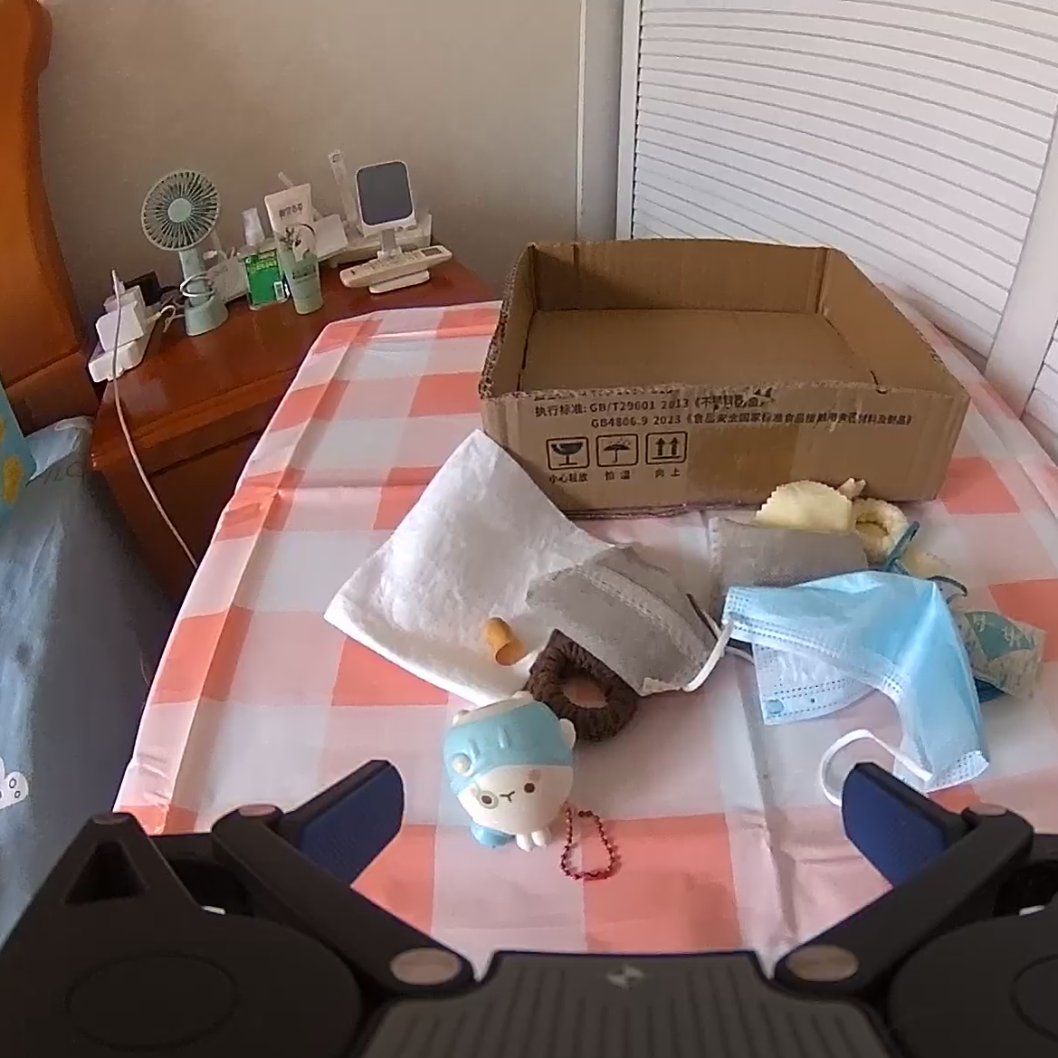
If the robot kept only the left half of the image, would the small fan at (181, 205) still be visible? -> yes
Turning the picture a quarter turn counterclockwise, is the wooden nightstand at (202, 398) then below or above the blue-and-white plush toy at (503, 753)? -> below
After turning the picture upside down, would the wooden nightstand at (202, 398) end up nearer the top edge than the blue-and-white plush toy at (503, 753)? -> no
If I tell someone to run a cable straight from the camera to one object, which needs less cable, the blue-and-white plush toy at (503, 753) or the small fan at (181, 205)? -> the blue-and-white plush toy
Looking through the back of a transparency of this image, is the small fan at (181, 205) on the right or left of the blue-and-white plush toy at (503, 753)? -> right
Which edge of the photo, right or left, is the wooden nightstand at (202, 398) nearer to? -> left
